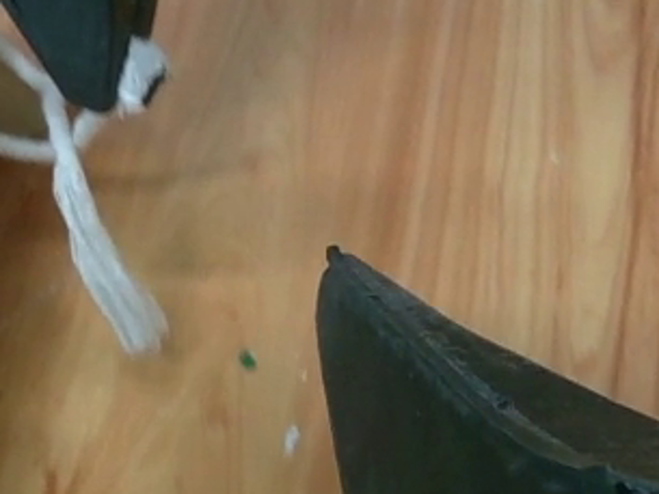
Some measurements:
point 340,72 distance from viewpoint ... 27.8 centimeters
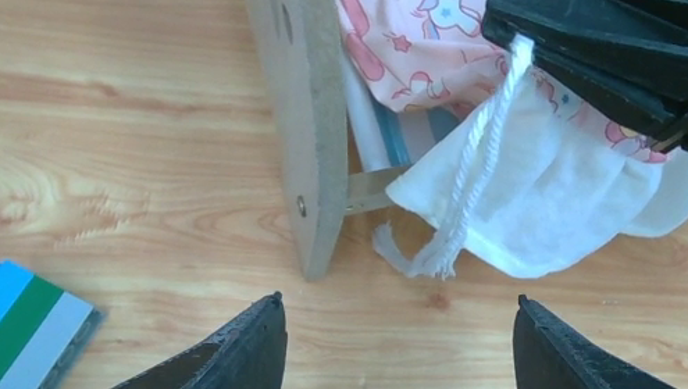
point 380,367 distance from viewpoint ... 39.2 centimeters
